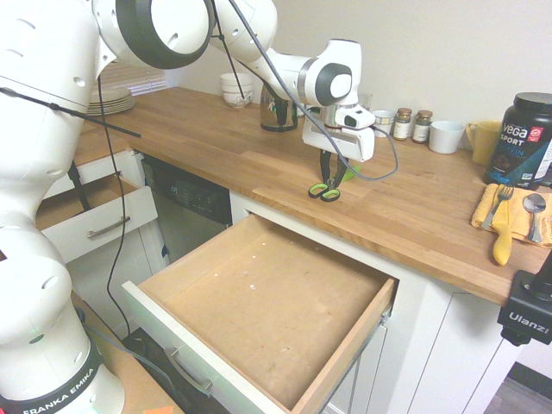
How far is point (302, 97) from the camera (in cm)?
69.4
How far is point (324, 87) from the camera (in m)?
0.654
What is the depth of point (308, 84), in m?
0.662
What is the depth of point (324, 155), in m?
0.862
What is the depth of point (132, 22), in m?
0.328
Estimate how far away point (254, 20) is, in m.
0.469
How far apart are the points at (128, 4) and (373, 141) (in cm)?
57.7
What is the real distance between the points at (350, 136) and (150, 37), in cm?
53.4
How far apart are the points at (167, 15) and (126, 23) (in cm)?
4.3
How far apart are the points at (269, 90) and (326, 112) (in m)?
0.139
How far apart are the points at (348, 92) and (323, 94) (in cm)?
7.0
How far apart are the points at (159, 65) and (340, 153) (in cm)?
53.7
